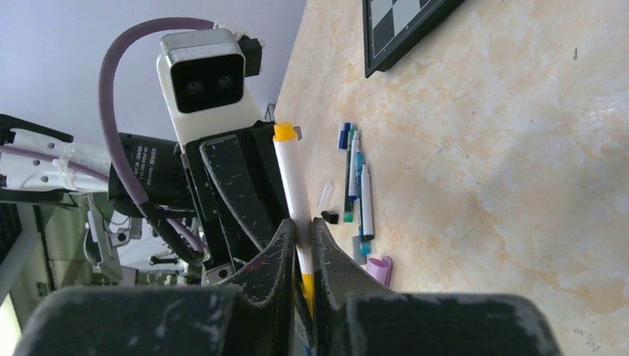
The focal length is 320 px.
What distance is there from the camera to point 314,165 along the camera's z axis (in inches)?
20.04

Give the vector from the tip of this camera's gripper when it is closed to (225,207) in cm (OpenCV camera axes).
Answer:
(-4.9, -0.4, 4.1)

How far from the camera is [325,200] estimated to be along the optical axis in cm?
45.2

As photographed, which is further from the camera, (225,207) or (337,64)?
(337,64)

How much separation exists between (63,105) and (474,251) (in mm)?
894

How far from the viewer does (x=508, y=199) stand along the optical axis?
0.654 ft

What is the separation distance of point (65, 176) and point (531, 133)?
42.1 cm

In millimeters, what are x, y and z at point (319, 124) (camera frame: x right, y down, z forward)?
(7, -88, 512)

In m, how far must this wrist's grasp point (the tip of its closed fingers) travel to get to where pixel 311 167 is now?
0.370

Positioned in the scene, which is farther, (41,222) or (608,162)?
(41,222)

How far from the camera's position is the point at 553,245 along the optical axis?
17.2 cm

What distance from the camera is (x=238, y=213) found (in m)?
0.178

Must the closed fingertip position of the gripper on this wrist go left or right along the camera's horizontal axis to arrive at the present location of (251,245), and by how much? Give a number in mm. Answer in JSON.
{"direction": "left", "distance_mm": 35}

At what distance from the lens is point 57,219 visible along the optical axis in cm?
348.5

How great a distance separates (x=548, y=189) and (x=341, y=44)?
1.200ft

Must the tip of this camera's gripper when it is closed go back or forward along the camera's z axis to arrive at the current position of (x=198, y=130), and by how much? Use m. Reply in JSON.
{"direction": "forward", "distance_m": 0.053}

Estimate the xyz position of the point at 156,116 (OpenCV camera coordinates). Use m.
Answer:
(-0.395, -0.161, 0.799)

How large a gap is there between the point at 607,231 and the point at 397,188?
0.167m

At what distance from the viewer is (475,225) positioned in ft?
0.721

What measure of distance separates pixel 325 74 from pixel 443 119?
0.956ft

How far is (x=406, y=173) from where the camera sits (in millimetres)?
295

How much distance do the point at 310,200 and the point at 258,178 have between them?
310 mm

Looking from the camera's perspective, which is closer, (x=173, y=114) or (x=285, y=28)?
(x=173, y=114)

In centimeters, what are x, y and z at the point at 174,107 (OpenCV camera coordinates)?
(-8.5, -4.4, 19.3)

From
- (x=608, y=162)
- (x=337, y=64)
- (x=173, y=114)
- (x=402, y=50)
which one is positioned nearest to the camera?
(x=608, y=162)

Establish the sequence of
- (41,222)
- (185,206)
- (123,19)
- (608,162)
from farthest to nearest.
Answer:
(41,222) > (123,19) > (185,206) > (608,162)

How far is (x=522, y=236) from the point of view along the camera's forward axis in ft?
0.617
